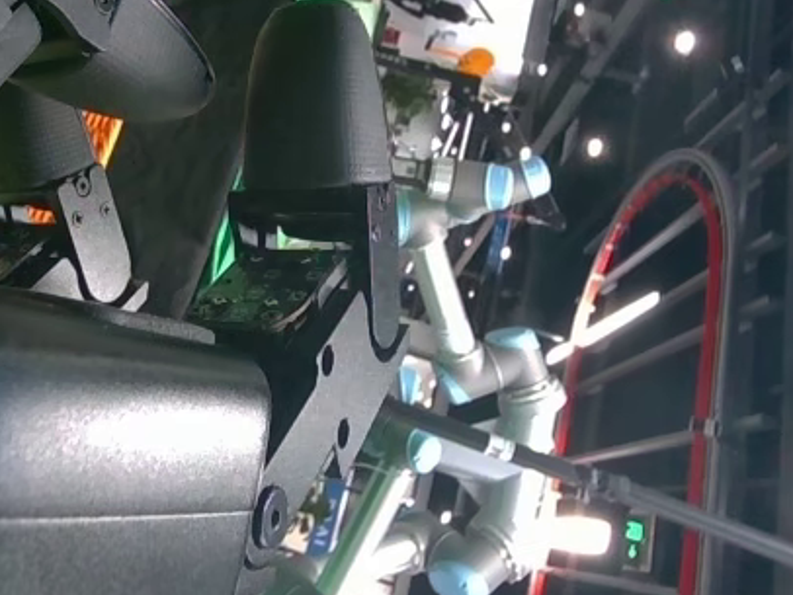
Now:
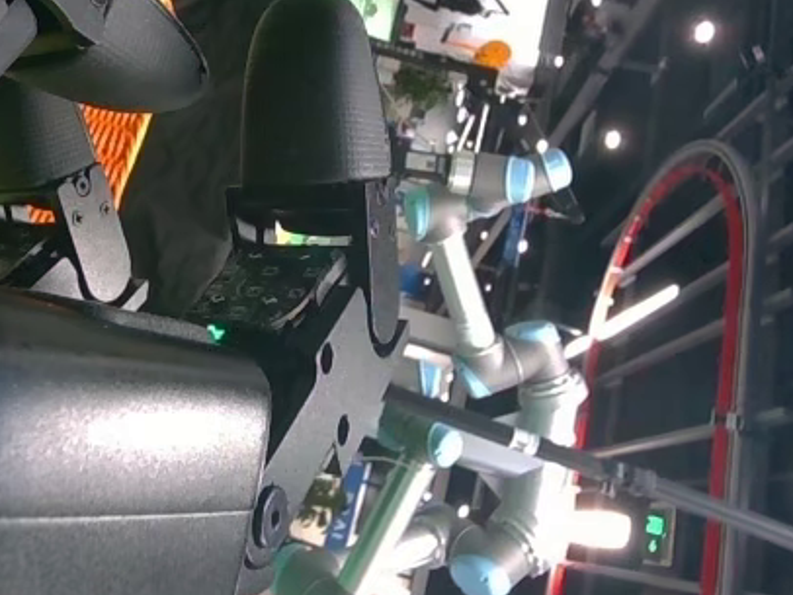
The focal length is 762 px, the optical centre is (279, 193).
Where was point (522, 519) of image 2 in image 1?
[501, 526]
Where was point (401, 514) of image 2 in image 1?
[380, 520]
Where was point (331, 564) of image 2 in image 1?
[309, 571]
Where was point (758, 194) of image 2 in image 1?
[737, 202]
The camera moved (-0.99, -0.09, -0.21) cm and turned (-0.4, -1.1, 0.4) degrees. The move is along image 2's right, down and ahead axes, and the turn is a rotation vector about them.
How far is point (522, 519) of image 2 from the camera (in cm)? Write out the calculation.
In image 1: (501, 526)
Lens distortion: small
Without the rotation = (501, 526) rotated by (0.4, 1.1, -0.4) degrees = (519, 520)
Shift in x = 519 − 522 = -3 px, too small to triangulate
Estimated depth ≈ 166.5 cm
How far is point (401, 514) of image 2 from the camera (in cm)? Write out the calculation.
In image 1: (380, 520)
Lens distortion: small
Without the rotation = (380, 520) rotated by (0.4, 1.1, -0.4) degrees = (397, 514)
Shift in x = 397 − 401 = -4 px, too small to triangulate
Estimated depth ≈ 147.0 cm
